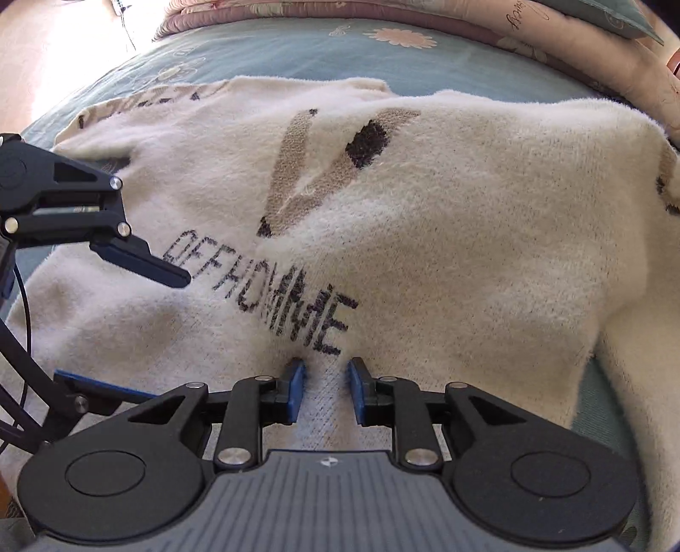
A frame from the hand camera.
I want to know how far the spot at pixel [440, 170] is from the camera.
Options: 0.385 meters | 0.115 meters | 0.172 meters | 0.257 meters
=> 0.172 meters
Of the spot at pixel [409, 261] and the spot at pixel [194, 115], which is a longer way from the camera?
Options: the spot at pixel [409, 261] | the spot at pixel [194, 115]
=> the spot at pixel [194, 115]
Is the spot at pixel [410, 134] nearer the camera than the spot at pixel [505, 298], or is it the reverse?
Options: the spot at pixel [410, 134] | the spot at pixel [505, 298]
=> the spot at pixel [505, 298]
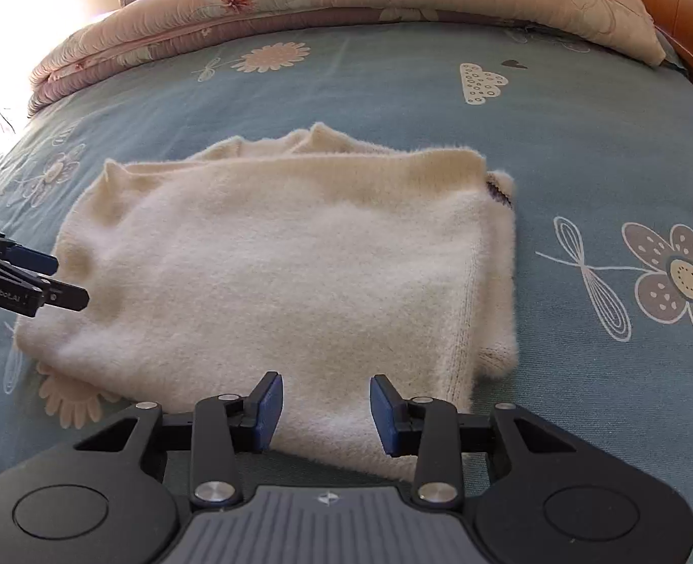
I want to know how far the spot at pixel [377, 70] is from the camera.
Options: 0.150 meters | 0.225 meters | 0.507 meters | 0.338 meters
=> 0.507 meters
Of the spot at pixel [323, 60] and the spot at pixel [281, 453], which is a longer way from the camera?
Options: the spot at pixel [323, 60] | the spot at pixel [281, 453]
=> the spot at pixel [323, 60]
Is the spot at pixel [577, 329] nearer the camera than the spot at pixel [167, 182], or is it the reverse?
Options: the spot at pixel [167, 182] | the spot at pixel [577, 329]
=> the spot at pixel [577, 329]
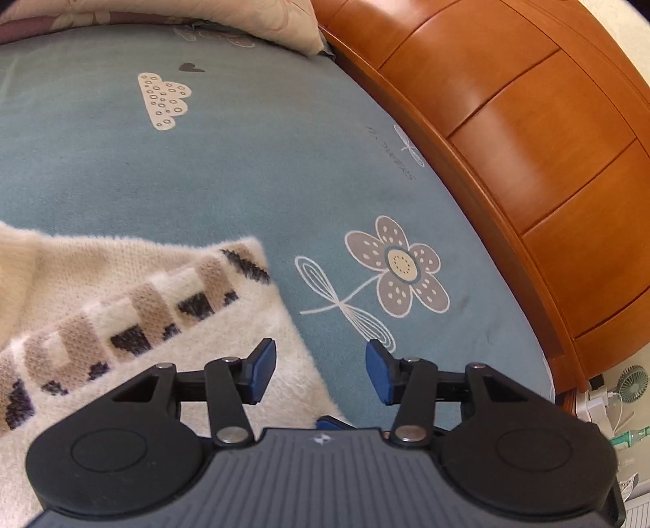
I want to know how far the spot at pixel [224, 344] is from the camera.
Options: 0.690 meters | 0.440 meters | 0.179 meters | 0.280 meters
=> 0.179 meters
Of the spot at pixel [61, 264] and the spot at pixel [401, 73], which is a longer way from the camera?
Options: the spot at pixel [401, 73] | the spot at pixel [61, 264]
=> the spot at pixel [401, 73]
Is the spot at pixel [574, 282] nearer the camera than the spot at pixel [308, 356], or is it the reverse?
Options: the spot at pixel [574, 282] | the spot at pixel [308, 356]
=> the spot at pixel [308, 356]
